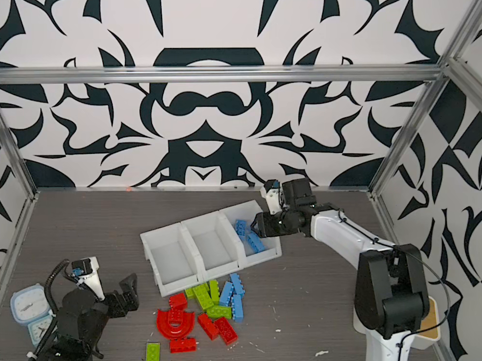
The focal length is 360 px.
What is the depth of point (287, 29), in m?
0.883
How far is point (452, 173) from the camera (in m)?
0.935
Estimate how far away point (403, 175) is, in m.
1.158
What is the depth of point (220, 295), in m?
0.961
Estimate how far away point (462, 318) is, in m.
0.908
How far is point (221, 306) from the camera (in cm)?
95.2
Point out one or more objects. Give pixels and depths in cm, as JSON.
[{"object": "red lego brick pair", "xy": [221, 327], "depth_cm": 91.2}, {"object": "red lego brick low", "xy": [187, 344], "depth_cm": 88.8}]
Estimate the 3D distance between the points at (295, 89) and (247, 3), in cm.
26.9
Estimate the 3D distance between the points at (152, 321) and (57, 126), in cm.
64.3
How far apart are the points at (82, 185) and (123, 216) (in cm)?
20.6
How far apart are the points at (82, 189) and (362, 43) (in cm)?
94.5
